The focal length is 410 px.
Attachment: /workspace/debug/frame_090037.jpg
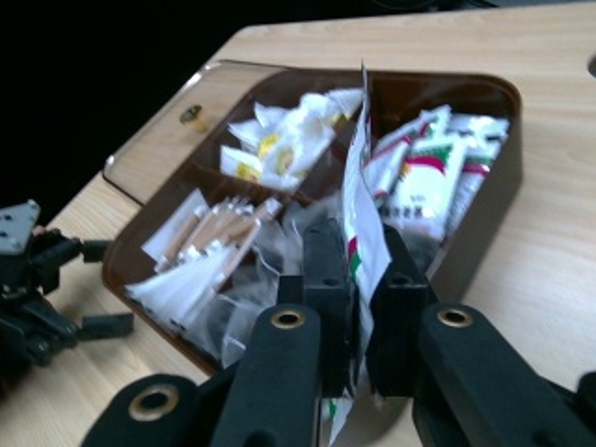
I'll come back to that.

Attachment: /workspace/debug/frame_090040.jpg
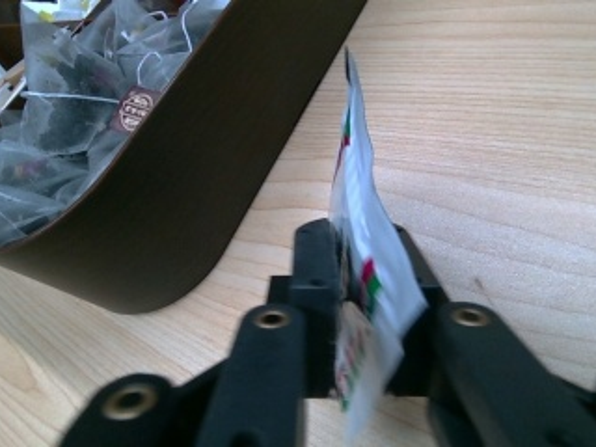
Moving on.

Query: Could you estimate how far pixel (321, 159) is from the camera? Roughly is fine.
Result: 7 inches
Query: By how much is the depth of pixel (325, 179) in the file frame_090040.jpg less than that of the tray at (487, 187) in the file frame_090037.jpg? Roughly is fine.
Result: 2 inches
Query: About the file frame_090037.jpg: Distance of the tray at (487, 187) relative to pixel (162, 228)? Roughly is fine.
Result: 10 inches
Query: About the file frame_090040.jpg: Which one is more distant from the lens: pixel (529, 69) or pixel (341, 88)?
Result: pixel (341, 88)
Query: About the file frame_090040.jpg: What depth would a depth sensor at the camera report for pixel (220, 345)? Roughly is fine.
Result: 6 inches
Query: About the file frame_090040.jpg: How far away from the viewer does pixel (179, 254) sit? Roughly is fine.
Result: 6 inches
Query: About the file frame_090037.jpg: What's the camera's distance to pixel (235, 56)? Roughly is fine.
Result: 24 inches
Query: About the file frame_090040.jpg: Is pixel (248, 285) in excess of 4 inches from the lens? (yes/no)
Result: yes
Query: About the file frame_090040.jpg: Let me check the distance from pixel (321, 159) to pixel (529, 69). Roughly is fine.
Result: 4 inches
